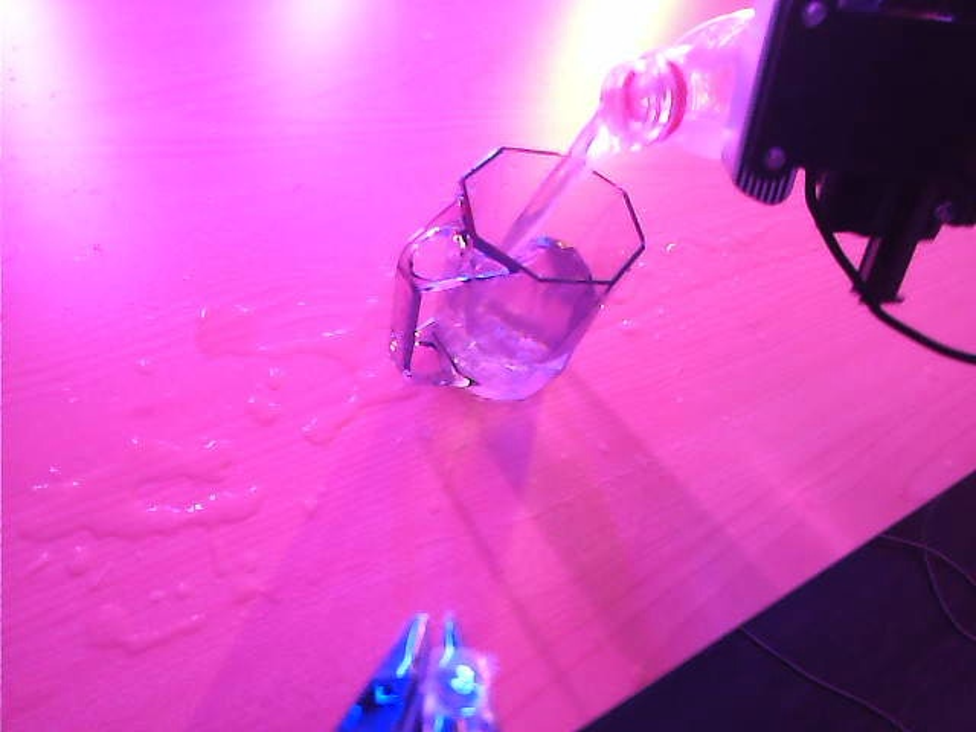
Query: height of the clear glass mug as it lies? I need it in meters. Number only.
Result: 0.102
